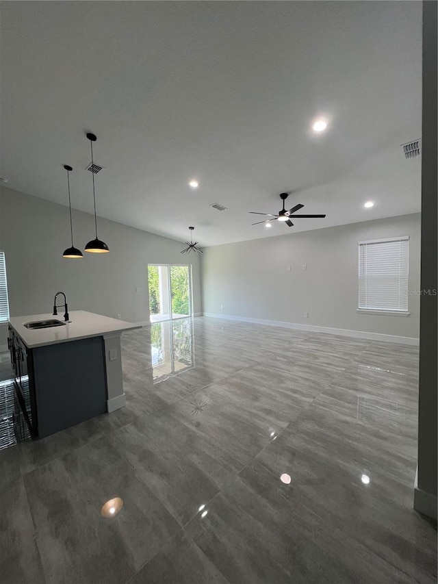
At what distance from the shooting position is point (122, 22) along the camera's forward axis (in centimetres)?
181

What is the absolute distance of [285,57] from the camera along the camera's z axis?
198cm

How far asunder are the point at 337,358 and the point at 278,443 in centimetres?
274

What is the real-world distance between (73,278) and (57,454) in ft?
17.0

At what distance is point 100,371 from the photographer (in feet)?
8.41

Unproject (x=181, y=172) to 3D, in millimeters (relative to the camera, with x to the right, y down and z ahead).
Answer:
(-638, -2038, 3973)

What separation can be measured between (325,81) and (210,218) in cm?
416

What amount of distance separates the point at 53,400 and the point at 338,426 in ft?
9.35

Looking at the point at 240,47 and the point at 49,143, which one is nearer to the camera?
the point at 240,47

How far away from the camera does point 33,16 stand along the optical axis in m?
1.81

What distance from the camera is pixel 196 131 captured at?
2957 mm

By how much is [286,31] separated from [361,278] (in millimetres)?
5143

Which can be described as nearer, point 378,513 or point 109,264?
point 378,513

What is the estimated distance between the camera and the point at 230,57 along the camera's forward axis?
2025mm

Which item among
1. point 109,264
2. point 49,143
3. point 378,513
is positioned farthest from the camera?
point 109,264

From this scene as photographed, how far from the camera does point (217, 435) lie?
2229 millimetres

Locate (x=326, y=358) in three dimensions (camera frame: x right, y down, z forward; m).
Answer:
(1.99, 1.23, 4.30)

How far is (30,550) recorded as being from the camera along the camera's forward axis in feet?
4.21

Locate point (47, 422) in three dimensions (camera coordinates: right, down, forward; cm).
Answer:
(-167, 127, 226)

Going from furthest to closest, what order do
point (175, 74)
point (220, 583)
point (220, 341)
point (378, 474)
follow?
point (220, 341)
point (175, 74)
point (378, 474)
point (220, 583)

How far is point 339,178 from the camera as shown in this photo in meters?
3.76

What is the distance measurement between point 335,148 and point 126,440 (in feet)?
13.6

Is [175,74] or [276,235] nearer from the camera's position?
[175,74]
